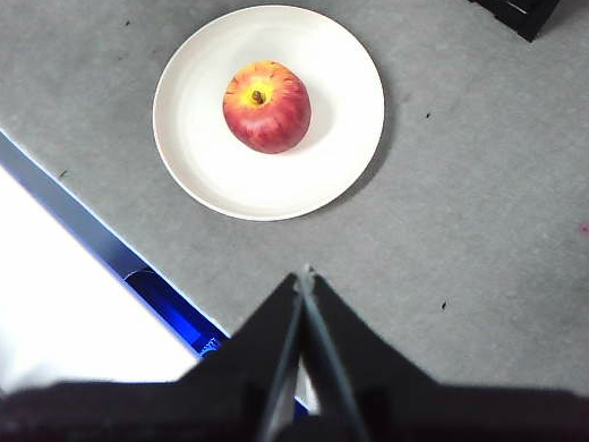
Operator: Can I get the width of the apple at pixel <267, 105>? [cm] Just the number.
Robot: 7.3
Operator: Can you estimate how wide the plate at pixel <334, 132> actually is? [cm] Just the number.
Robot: 20.2
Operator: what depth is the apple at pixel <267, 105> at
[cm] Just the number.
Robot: 39.5
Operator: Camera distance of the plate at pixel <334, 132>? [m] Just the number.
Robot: 0.451
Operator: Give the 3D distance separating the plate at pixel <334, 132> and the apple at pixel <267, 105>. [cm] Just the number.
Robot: 8.0
